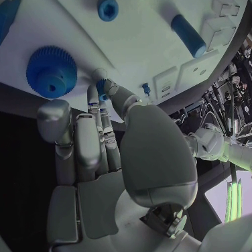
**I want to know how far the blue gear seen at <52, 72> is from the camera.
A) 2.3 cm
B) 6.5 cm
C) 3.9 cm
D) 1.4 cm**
B

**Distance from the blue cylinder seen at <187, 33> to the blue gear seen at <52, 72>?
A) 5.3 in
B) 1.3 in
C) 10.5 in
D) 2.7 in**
A

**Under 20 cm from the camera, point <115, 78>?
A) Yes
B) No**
A

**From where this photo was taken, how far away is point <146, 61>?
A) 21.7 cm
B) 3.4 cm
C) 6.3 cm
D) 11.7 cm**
D

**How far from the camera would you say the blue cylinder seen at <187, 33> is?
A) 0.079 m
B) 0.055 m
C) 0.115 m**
B

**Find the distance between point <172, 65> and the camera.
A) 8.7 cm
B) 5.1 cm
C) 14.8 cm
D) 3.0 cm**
C

